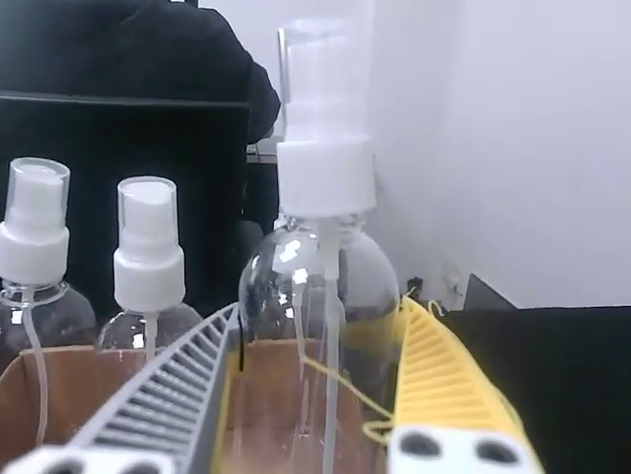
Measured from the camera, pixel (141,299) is sixteen centimetres away.
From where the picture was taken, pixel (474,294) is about one hundred thirty centimetres away.
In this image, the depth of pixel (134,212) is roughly fifteen centimetres.
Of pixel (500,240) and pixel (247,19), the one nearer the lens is pixel (500,240).
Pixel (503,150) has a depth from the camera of one hundred ten centimetres.
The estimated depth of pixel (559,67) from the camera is eighty-eight centimetres.
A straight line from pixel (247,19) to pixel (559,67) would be ninety-one centimetres long.
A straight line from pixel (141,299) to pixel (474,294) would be one hundred twenty-eight centimetres long.
